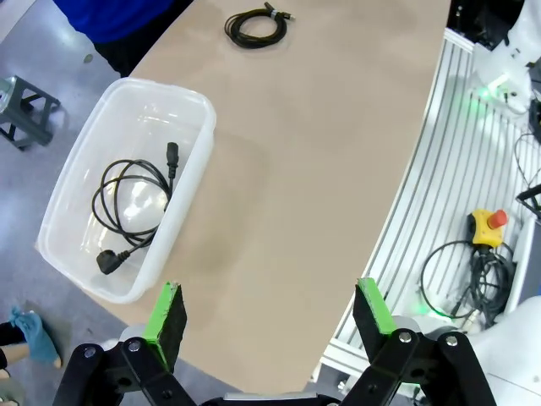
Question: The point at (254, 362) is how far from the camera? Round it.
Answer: About 18 inches.

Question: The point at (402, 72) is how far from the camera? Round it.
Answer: About 22 inches.

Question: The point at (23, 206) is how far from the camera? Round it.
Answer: About 58 inches.

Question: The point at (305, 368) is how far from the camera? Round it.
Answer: About 18 inches.

